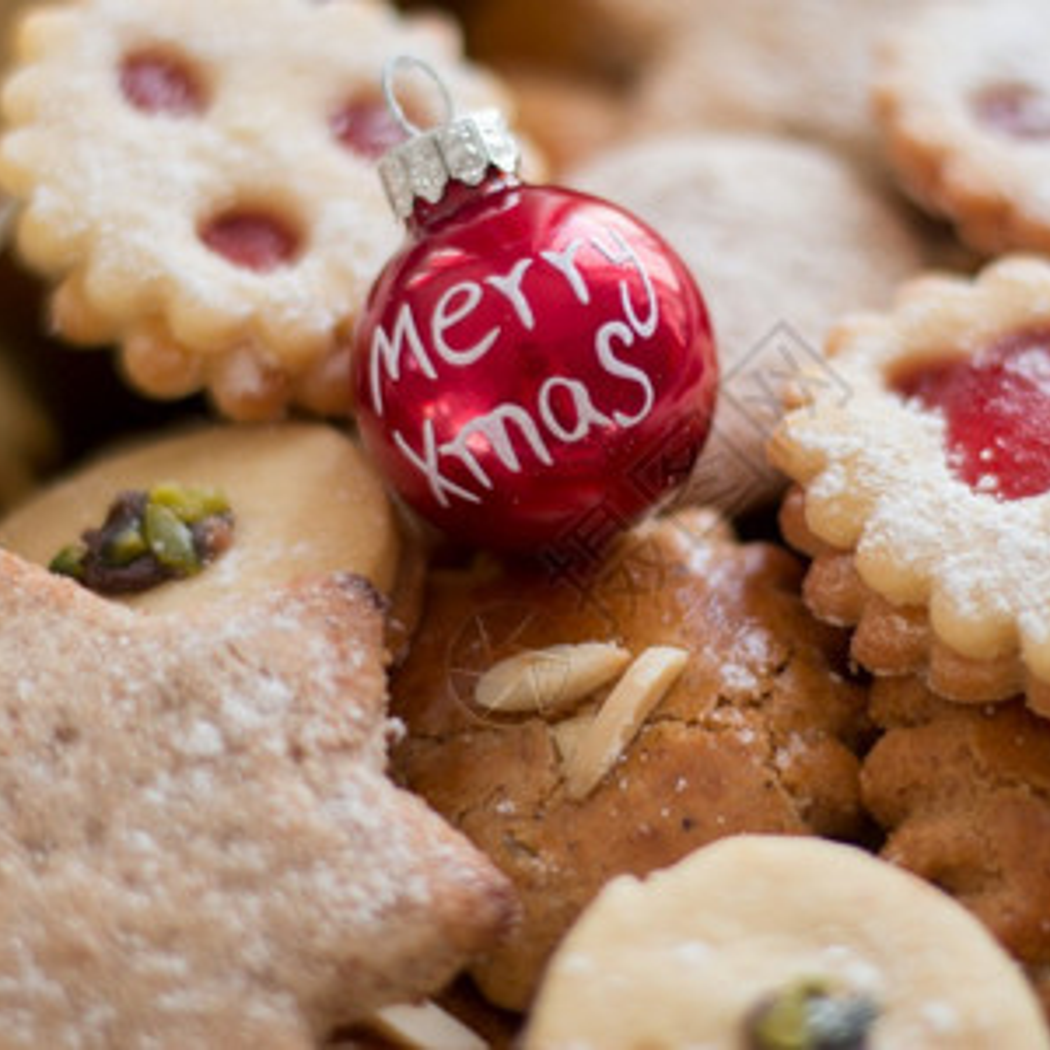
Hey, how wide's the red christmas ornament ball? about 31 mm
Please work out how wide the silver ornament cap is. about 12 mm
